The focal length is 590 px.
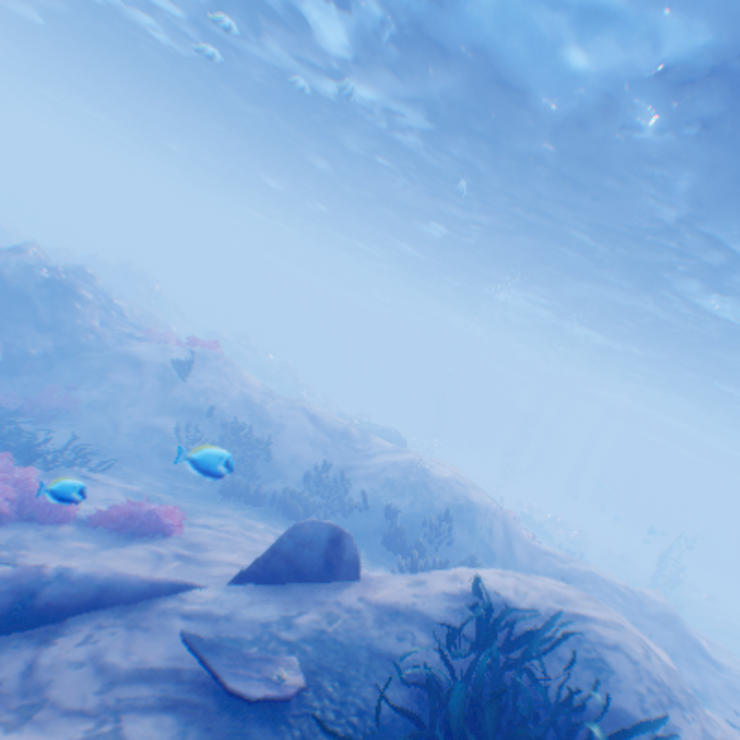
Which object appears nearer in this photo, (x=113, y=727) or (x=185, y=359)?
(x=113, y=727)

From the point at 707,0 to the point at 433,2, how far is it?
5.88m

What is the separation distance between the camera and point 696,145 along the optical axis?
1345 centimetres

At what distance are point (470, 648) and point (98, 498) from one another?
937 cm

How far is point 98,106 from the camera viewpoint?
140ft

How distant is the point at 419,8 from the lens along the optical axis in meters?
14.2

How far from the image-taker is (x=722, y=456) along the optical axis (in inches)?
2540

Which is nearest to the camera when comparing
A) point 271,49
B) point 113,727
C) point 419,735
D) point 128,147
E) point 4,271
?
point 113,727

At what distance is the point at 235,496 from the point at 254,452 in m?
1.77

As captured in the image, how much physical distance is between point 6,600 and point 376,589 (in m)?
4.47

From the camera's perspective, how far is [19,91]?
5240cm

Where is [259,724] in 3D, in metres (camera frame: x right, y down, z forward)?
(-1.07, 3.48, 5.51)

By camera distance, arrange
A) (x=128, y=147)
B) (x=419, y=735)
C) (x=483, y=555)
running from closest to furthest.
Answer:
1. (x=419, y=735)
2. (x=483, y=555)
3. (x=128, y=147)

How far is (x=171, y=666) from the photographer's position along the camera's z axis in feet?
20.3

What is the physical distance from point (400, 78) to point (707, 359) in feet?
70.8

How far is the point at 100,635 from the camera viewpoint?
674 cm

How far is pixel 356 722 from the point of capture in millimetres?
5842

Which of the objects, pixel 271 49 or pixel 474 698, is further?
pixel 271 49

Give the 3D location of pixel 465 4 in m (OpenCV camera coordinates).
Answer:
(2.07, -7.43, 13.26)

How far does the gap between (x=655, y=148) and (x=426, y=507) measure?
1064 cm

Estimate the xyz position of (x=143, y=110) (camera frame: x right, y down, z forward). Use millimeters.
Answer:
(-12540, -14336, 37460)

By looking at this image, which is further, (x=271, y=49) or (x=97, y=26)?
(x=97, y=26)

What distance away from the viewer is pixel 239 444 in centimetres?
1745
